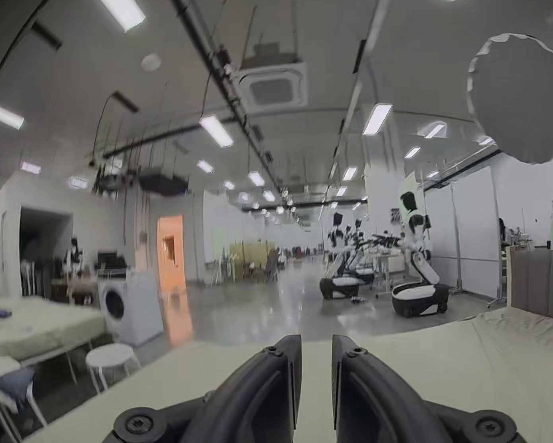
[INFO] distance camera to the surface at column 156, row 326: 2.47 m
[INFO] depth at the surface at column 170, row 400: 0.56 m
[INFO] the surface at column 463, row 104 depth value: 4.88 m
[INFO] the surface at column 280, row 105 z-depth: 3.52 m
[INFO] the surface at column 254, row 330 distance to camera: 2.72 m
